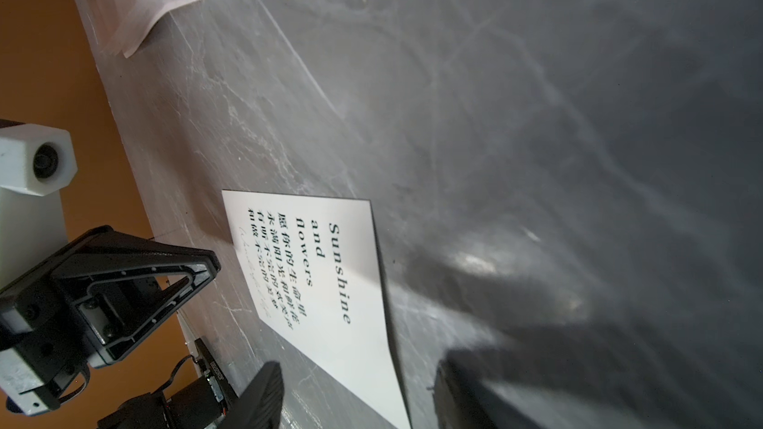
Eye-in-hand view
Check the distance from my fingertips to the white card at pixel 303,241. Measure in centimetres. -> roughly 6.3 centimeters
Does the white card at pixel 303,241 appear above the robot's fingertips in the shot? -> yes
